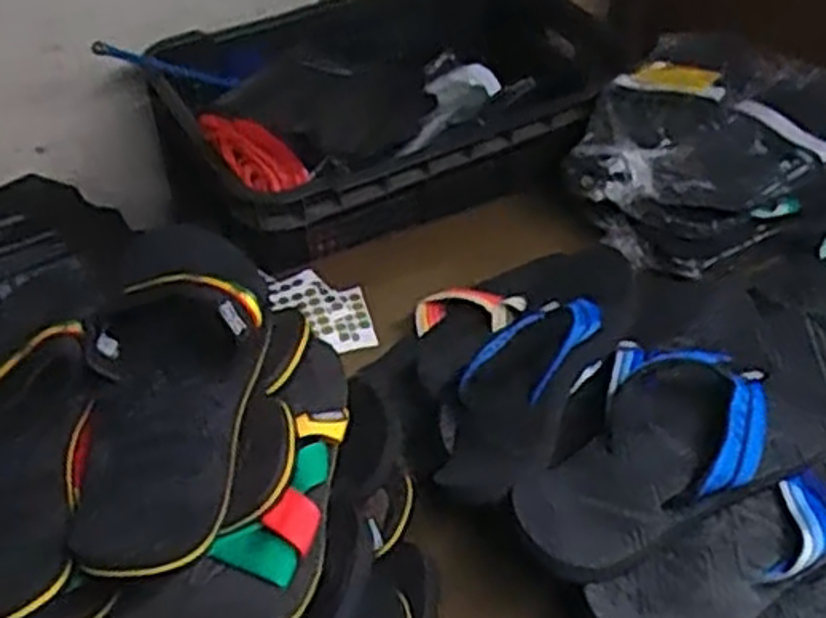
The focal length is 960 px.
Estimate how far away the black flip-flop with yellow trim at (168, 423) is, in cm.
57.9
